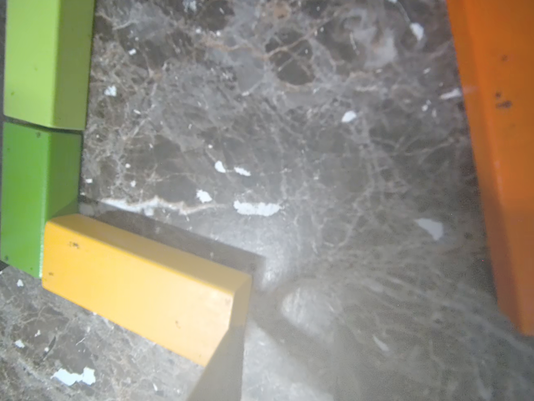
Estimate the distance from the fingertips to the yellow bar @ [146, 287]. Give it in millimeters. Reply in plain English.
The distance from the fingertips to the yellow bar @ [146, 287] is 54 millimetres.

